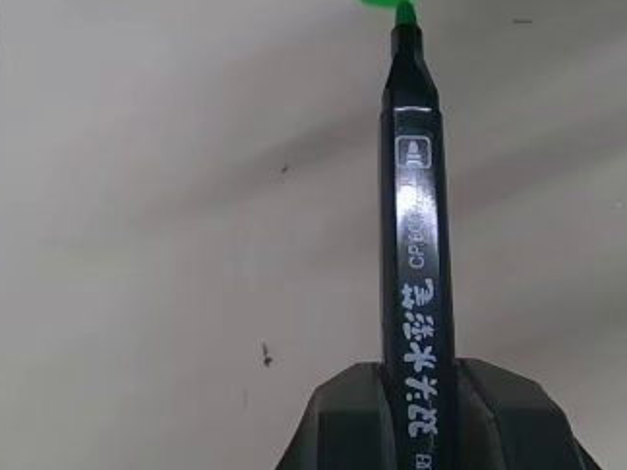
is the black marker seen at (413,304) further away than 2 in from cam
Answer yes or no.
yes

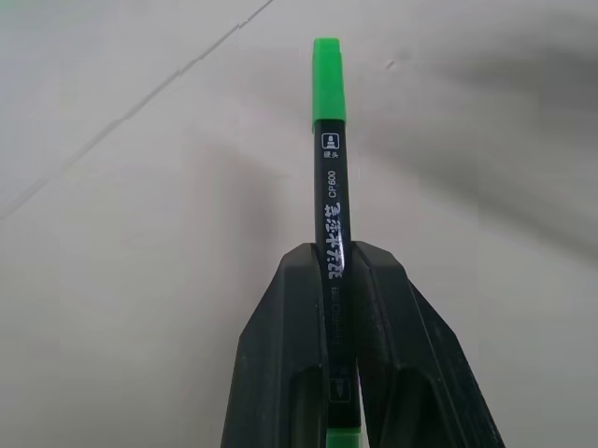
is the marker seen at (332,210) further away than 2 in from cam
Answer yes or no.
yes

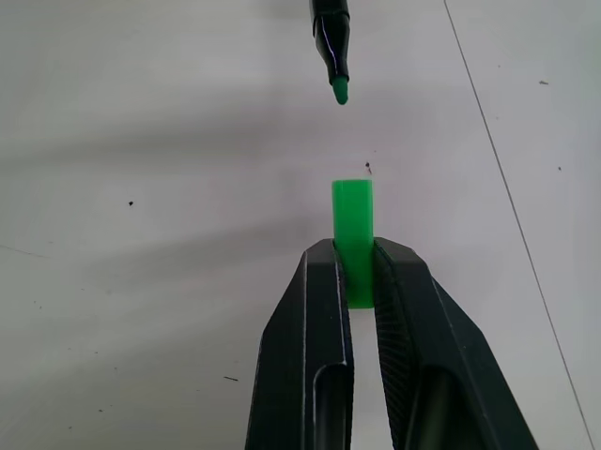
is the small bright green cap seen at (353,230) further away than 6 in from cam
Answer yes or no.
no

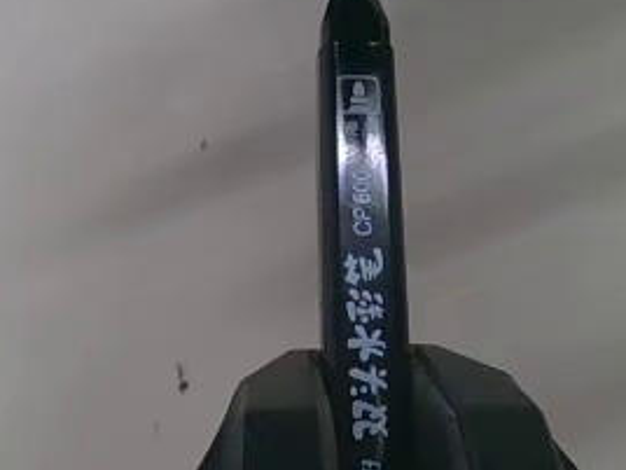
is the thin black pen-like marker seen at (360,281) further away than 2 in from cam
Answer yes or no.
yes

